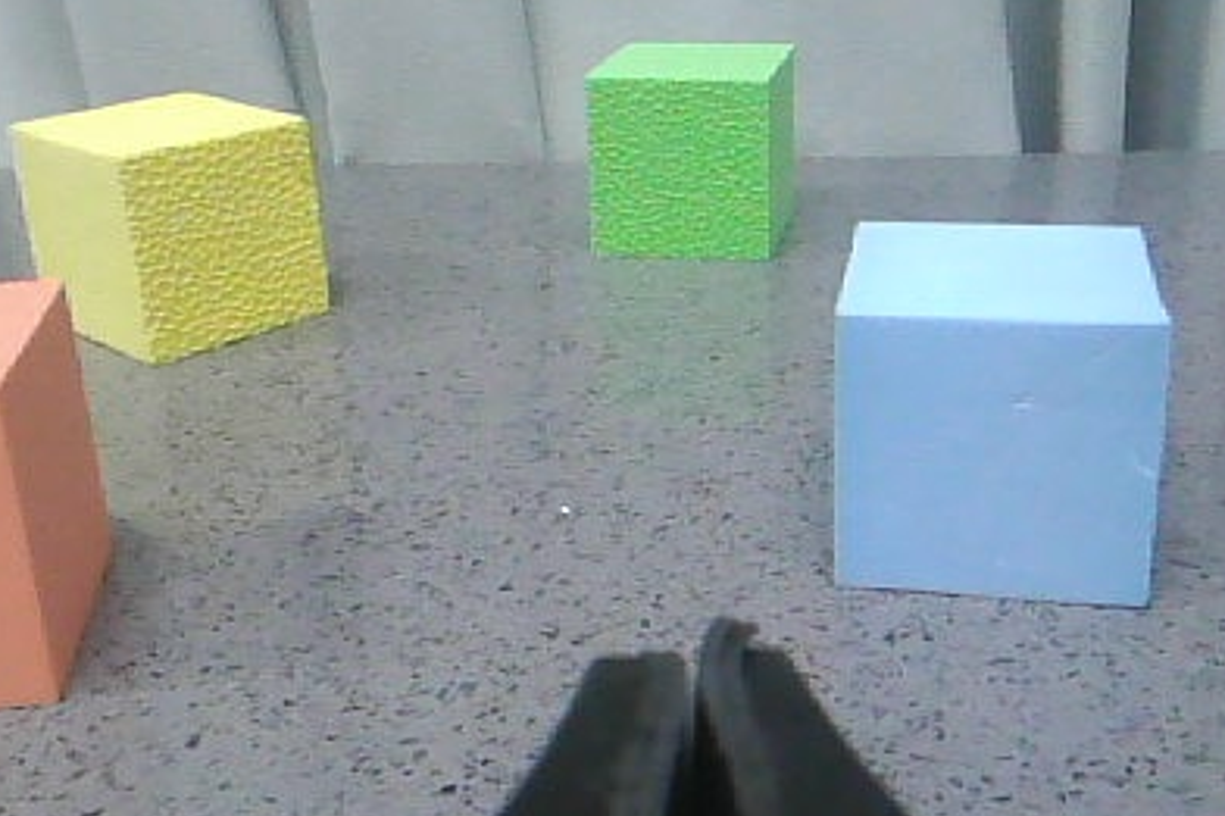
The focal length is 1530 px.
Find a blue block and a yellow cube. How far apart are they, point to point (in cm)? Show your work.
Blue block: pixel (1001, 348), depth: about 28.6 cm
Yellow cube: pixel (173, 214), depth: about 42.6 cm
Difference in the image plane: about 20.5 cm
Depth difference = 42.6 - 28.6 = 14.0 cm
Total distance = sqrt(difference in the image plane^2 + depth difference^2) = sqrt(20.5^2 + 14.0^2) = 24.8 cm
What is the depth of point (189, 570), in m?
0.326
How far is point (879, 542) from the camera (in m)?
0.307
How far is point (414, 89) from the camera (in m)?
0.625
